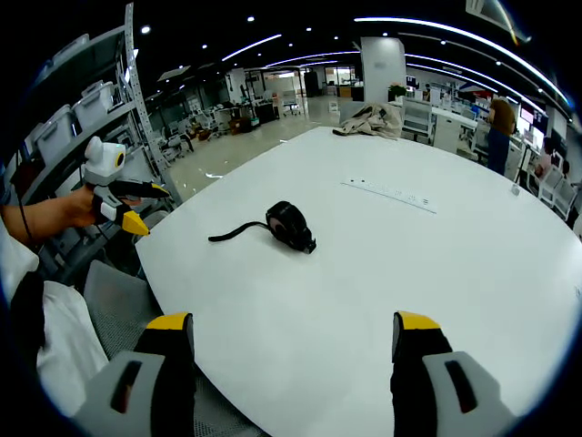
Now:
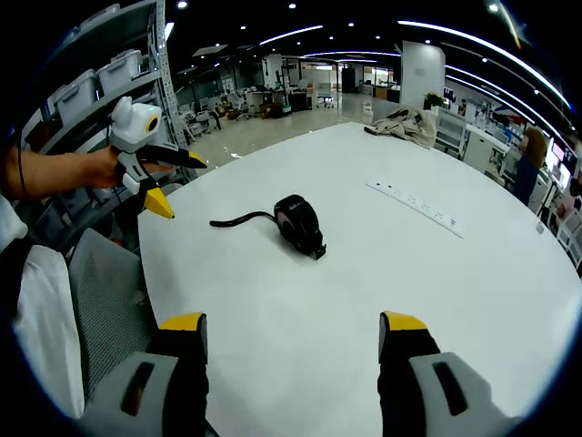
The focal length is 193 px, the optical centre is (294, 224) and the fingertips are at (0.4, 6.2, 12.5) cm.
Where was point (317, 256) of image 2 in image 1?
[310, 250]
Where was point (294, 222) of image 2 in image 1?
[285, 224]
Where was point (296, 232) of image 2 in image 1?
[288, 232]
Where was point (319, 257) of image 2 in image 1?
[311, 251]
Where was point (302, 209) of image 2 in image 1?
[290, 212]
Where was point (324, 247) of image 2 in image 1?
[314, 241]
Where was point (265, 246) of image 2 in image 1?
[263, 251]
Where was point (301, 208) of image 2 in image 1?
[289, 211]
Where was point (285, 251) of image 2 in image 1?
[281, 252]
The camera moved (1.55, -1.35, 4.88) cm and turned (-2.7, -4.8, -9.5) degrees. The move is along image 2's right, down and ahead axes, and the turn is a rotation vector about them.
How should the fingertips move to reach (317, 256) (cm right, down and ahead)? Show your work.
Match in image 1: (310, 250)
Lens distortion: small
With the camera's turn undone = (310, 250) rotated by (2.7, 4.8, 9.5) degrees = (322, 245)
Parallax in y = 245 - 256 = -11 px
Pixels from centre = 245 - 224 = 21 px
Depth = (focal length · move down - pixels from centre · move ahead) / parallax = (193 · (-1.35) - 21 · 4.88) / (-11) = (-260.55 - 102.48) / (-11) = -363.03 / (-11) = 33.0 cm
Right of the camera = (x - centre x) · depth / focal length = (317 - 294) · 33.0 / 193 = 3.9 cm
Down from the camera = (y - centre y) · depth / focal length = (256 - 224) · 33.0 / 193 = 5.5 cm
From the fingertips = (right, down, depth) - fingertips = (3.9, 5.5, 33.0) - (0.4, 6.2, 12.5) = (3.5, -0.7, 20.5) cm
Between the fingers? no
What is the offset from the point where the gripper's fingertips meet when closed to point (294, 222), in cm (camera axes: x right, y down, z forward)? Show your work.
Match in image 1: (285, 224)
Lens distortion: small
With the camera's turn undone = (285, 224) rotated by (2.7, 4.8, 9.5) degrees = (302, 215)
Parallax in x = 302 - 294 = 8 px, too small to triangulate
Depth by eye ≈ 30.2 cm
Right of the camera = (x - centre x) · depth / focal length = (294 - 294) · 30.2 / 193 = 0.0 cm
Down from the camera = (y - centre y) · depth / focal length = (222 - 224) · 30.2 / 193 = -0.3 cm
From the fingertips = (right, down, depth) - fingertips = (0.0, -0.3, 30.2) - (0.4, 6.2, 12.5) = (-0.4, -6.5, 17.7) cm
Between the fingers? no
